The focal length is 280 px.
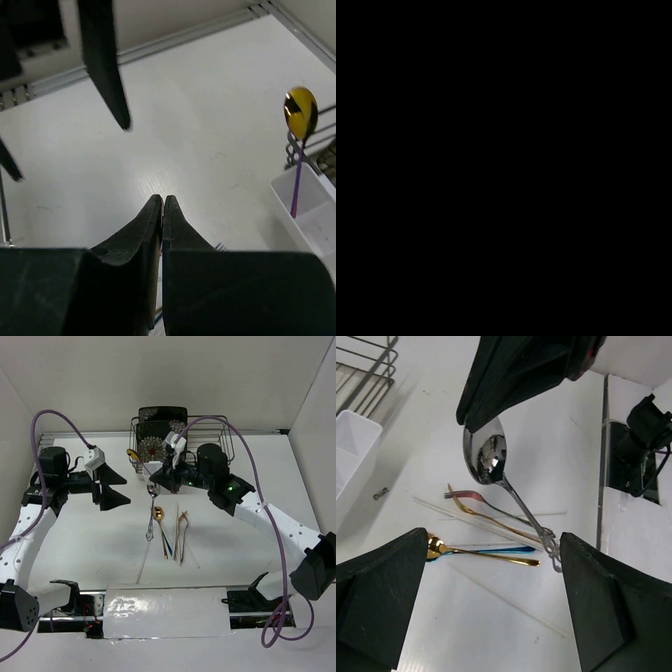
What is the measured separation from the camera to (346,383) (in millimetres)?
518

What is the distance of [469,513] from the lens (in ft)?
1.548

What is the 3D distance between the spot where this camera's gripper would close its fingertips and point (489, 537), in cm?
31.3

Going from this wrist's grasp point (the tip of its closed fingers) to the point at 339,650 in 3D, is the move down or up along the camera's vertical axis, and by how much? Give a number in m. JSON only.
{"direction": "down", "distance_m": 0.022}

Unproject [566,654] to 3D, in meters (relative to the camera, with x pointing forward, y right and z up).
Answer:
(0.395, 0.091, -0.218)

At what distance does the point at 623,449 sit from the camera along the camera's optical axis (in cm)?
58.0

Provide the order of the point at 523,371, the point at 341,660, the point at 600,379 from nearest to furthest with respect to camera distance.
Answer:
the point at 341,660, the point at 523,371, the point at 600,379

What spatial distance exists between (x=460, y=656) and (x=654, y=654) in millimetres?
363

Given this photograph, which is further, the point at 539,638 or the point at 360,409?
the point at 360,409

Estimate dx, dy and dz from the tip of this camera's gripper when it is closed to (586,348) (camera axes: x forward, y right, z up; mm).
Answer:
(20, 57, 114)

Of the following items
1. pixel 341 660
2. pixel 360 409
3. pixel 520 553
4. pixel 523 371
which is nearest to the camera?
pixel 341 660

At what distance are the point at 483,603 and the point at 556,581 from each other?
12.4cm

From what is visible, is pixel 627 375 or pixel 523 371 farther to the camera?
pixel 627 375

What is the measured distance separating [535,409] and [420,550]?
0.560 meters

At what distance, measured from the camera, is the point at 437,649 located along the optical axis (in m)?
0.365

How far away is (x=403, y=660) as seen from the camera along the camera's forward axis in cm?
35.1

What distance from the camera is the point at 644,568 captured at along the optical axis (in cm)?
48.8

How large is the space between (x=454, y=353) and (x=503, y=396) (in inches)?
23.81

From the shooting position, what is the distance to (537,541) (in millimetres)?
471

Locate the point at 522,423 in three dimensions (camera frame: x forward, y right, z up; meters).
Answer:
(0.606, 0.039, 0.176)

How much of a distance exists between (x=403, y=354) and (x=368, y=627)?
700 mm

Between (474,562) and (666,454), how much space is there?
0.476 m

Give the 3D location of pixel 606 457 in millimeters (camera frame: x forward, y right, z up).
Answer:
(599, 223, 101)

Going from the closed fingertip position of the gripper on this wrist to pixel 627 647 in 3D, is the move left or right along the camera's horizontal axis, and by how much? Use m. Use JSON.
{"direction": "right", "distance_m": 0.038}

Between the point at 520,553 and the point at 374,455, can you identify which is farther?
the point at 520,553

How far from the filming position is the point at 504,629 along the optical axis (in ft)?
1.293

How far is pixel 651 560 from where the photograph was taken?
0.499 metres
